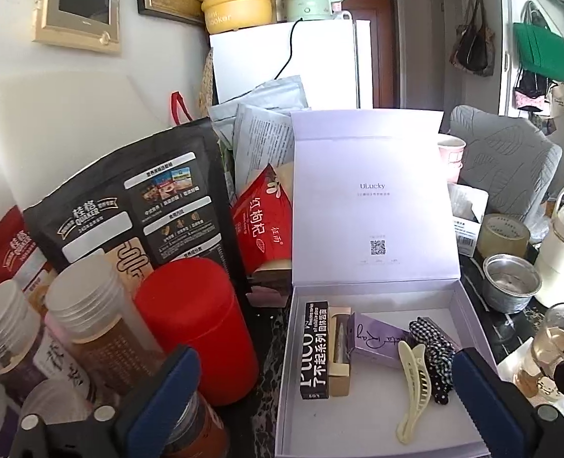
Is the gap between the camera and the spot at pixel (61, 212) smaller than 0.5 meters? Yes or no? Yes.
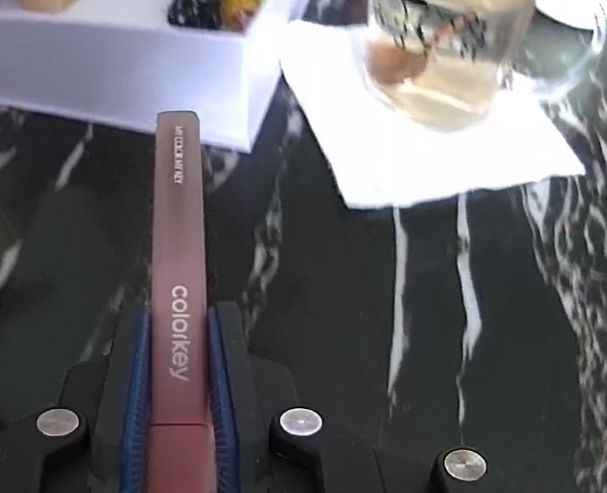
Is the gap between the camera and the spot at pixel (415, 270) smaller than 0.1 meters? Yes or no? No.
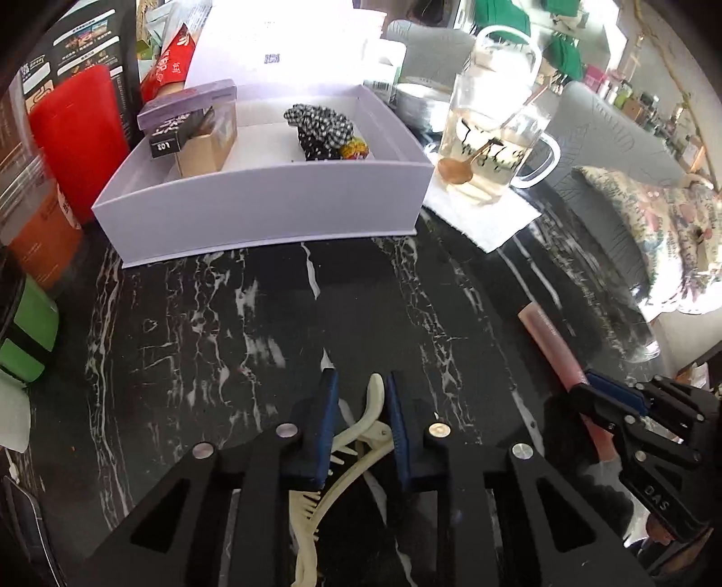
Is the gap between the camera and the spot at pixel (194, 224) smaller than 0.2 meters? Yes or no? Yes.
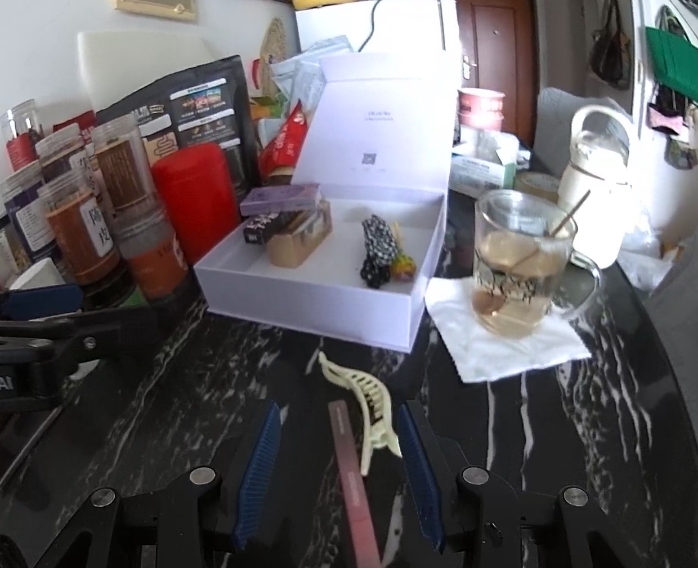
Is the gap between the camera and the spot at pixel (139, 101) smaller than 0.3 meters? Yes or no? No.
